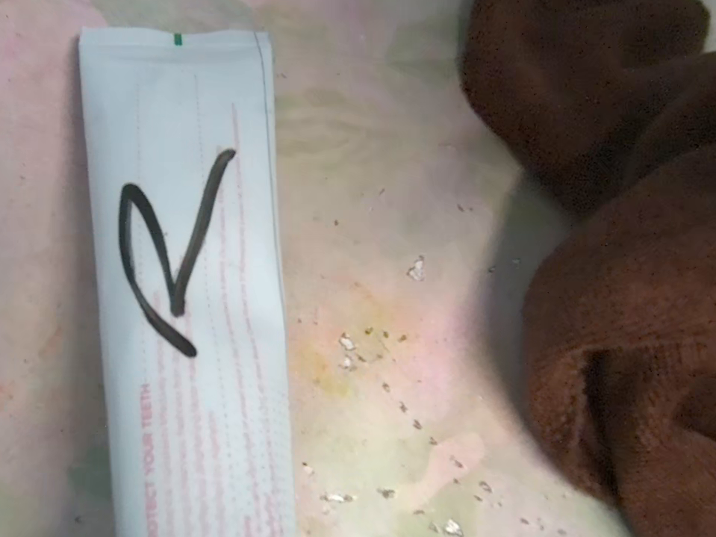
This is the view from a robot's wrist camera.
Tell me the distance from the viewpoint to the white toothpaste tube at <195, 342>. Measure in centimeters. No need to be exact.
Approx. 10 cm.
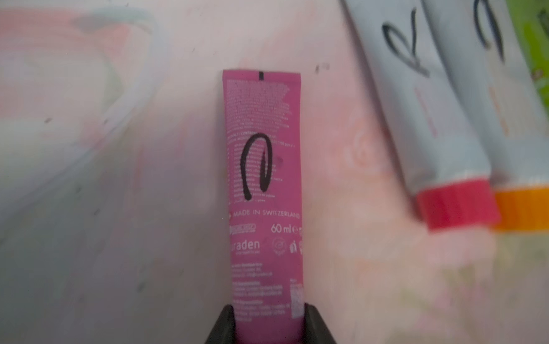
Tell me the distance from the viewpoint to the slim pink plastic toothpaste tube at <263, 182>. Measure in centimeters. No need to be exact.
Approx. 9 cm.
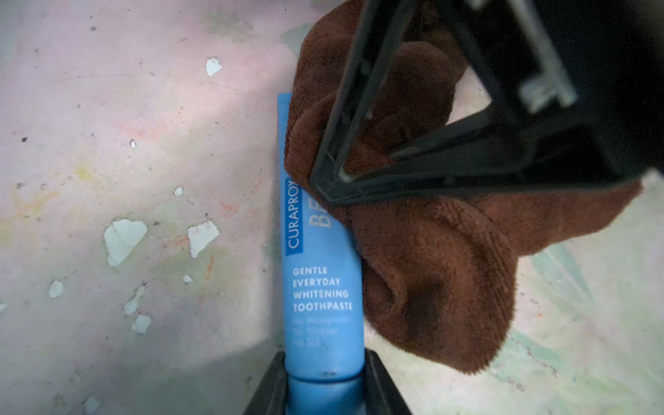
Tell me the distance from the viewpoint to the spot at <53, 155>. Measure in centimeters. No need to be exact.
Approx. 11 cm.
